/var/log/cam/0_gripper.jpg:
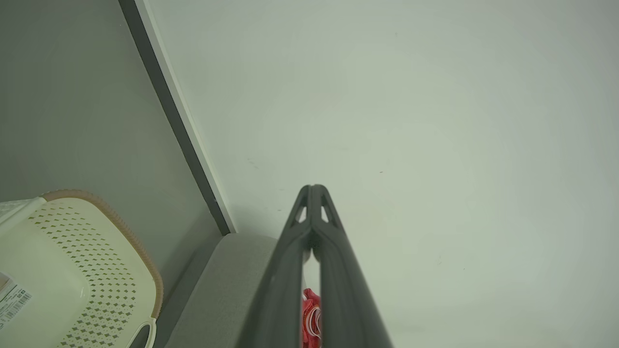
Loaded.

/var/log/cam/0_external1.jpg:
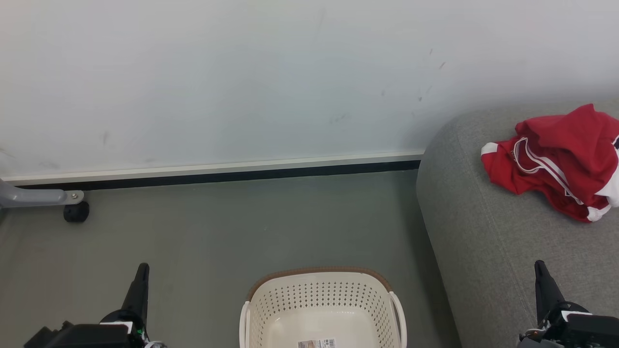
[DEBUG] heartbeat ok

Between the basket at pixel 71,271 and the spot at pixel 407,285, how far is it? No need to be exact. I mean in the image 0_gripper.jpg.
Around 95 cm
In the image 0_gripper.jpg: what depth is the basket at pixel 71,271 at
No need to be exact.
Around 39 cm
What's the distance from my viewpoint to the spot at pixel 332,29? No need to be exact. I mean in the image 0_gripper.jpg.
Around 49 cm
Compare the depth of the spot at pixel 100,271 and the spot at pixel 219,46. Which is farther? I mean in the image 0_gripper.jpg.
The spot at pixel 219,46
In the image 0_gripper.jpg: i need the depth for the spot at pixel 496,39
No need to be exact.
Around 47 cm
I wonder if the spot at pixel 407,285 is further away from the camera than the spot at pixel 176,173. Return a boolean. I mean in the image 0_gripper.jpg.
True
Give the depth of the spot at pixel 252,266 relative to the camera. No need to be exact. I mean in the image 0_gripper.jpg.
Around 69 cm
